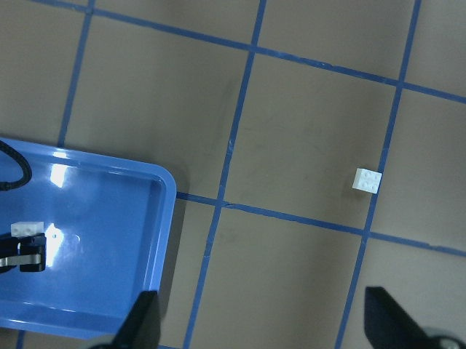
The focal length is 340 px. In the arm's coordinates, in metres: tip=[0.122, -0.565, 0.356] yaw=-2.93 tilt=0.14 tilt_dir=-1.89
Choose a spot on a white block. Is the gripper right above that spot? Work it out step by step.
White block: pixel (366, 179)
Where the gripper would land: (226, 215)
Error right in the image ≈ 0.214 m
Error up in the image ≈ 0.050 m
Image right, in the arm's axes = (cos(yaw), sin(yaw)) = (cos(-2.93), sin(-2.93)) = (-0.978, -0.210)
Image up, in the arm's axes = (-sin(yaw), cos(yaw)) = (0.210, -0.978)
Move = error right · image right + error up · image up = 0.214 · (-0.978, -0.210) + 0.050 · (0.210, -0.978) = (-0.199, -0.094) m
Target = tip + move = (0.122, -0.565) + (-0.199, -0.094) = (-0.077, -0.659) m
Distance to move = √((-0.199)² + (-0.094)²) = 0.220 m
Lined up (within 0.02 m)? 0.220 ≥ 0.02, so no
